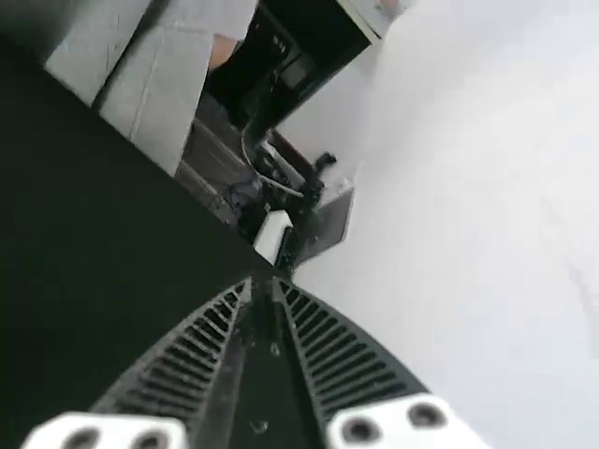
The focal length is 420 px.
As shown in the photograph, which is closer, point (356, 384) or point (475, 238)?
point (356, 384)

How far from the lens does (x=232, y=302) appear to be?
116mm

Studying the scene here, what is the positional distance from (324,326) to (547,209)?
522 mm

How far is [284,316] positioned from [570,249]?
0.479m

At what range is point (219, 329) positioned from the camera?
0.103m

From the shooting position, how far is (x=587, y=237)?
1.537 ft

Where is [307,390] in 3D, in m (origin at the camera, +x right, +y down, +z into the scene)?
(0.003, 0.036, 0.089)

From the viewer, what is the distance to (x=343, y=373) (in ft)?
0.299

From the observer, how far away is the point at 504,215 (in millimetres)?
576

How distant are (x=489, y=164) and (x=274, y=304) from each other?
610 mm

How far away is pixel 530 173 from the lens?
1.875 ft

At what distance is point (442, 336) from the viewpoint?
21.69 inches

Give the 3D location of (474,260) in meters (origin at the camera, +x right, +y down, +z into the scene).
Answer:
(0.245, 0.058, 0.576)

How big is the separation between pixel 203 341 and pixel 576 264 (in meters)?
0.490

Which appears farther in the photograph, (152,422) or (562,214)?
(562,214)

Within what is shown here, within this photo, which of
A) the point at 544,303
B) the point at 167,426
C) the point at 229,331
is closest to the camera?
the point at 167,426

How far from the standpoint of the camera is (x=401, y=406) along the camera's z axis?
76mm

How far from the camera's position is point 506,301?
0.509 metres

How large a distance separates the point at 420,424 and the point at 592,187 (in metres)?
0.529

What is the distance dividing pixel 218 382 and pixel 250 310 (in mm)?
27

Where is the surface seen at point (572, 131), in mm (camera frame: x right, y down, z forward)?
(357, -111, 545)

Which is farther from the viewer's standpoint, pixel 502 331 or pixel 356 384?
pixel 502 331

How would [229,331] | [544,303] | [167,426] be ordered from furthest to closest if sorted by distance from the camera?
1. [544,303]
2. [229,331]
3. [167,426]
